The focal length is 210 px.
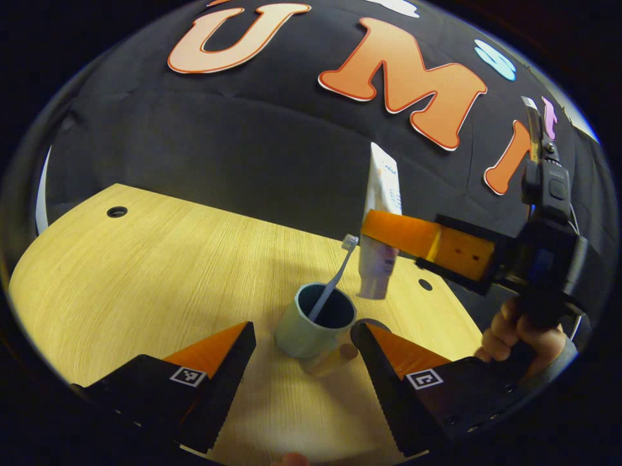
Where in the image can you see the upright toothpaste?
(383, 186)

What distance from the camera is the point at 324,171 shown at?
17.76 inches

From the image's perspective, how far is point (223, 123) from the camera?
1.212ft

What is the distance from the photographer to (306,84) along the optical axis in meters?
0.334

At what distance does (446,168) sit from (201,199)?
65.1 centimetres

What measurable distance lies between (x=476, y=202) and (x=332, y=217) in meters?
0.488

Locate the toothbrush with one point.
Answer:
[334,278]

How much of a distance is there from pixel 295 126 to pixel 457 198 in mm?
501

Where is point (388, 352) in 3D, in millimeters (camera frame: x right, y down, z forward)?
(45, 78, 96)

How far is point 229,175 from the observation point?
0.441 meters

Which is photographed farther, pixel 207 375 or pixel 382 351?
pixel 382 351

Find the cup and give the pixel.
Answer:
[316, 327]

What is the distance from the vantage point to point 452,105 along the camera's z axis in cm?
33.7

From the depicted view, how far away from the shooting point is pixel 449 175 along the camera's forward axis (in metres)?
0.460

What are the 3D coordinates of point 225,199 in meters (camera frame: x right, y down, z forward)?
(-0.211, -0.095, 0.478)

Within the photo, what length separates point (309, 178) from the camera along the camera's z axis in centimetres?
45.8

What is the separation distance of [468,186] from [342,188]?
0.402 meters

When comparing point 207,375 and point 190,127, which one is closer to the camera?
point 207,375

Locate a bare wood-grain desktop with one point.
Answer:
(153, 272)

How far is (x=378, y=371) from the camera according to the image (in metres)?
0.086

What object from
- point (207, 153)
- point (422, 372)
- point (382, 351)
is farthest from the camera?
point (207, 153)
